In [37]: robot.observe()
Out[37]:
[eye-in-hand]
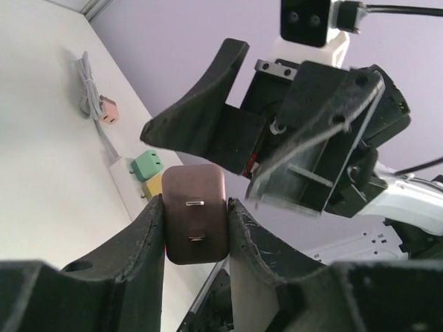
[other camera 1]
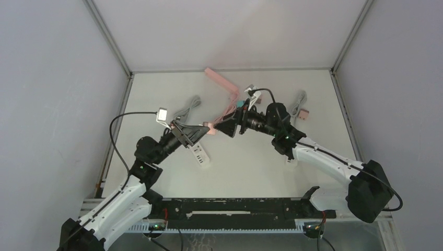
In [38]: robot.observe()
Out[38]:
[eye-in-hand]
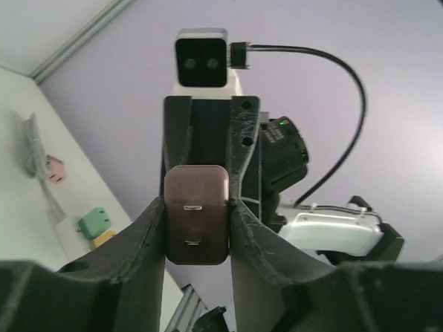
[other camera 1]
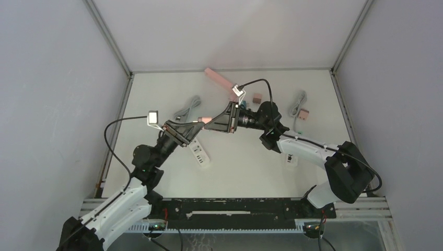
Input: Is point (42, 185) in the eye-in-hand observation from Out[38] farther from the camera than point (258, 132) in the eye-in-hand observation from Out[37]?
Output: Yes.
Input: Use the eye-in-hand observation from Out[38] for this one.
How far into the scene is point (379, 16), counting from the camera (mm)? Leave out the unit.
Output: 802
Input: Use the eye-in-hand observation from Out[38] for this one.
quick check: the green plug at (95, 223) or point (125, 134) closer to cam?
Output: green plug at (95, 223)
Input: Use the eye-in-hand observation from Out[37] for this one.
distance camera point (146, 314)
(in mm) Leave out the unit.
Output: 76
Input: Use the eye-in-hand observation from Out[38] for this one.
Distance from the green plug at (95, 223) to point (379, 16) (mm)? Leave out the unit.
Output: 808
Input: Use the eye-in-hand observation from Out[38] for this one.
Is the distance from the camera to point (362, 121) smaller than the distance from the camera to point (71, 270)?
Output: No.
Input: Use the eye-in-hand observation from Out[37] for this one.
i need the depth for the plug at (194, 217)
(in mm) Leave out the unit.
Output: 126
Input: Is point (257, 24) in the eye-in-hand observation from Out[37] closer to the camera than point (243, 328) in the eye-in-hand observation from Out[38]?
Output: No.
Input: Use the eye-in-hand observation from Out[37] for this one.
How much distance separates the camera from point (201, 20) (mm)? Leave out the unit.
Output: 798
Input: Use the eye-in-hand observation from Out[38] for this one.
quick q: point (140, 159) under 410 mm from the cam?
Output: No.
